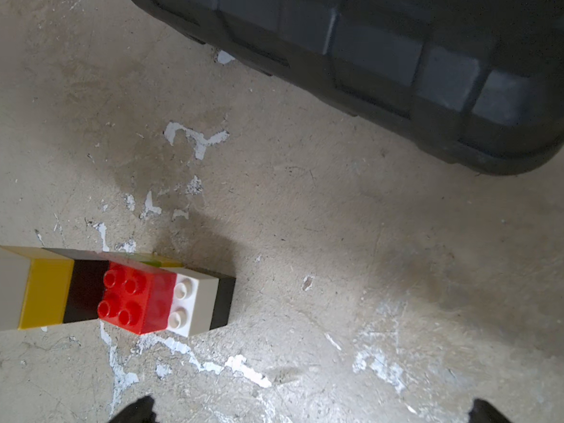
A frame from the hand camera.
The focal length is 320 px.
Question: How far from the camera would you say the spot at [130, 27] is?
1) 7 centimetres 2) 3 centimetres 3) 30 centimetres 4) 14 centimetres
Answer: 3)

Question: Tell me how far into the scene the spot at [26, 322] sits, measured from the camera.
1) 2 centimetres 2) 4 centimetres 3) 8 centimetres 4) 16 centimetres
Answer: 4)

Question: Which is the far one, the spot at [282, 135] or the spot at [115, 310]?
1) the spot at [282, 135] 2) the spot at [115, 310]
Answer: 1)

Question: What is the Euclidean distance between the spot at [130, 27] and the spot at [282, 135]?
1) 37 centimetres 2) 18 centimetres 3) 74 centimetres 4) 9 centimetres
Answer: 2)

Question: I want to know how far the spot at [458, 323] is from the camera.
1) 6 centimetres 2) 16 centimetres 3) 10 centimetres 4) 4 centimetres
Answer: 2)

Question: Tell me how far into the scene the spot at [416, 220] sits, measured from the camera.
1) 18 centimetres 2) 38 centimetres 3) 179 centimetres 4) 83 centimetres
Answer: 1)

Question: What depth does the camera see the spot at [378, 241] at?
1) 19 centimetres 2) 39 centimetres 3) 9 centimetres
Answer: 1)

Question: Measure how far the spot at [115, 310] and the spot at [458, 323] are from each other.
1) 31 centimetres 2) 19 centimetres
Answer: 2)

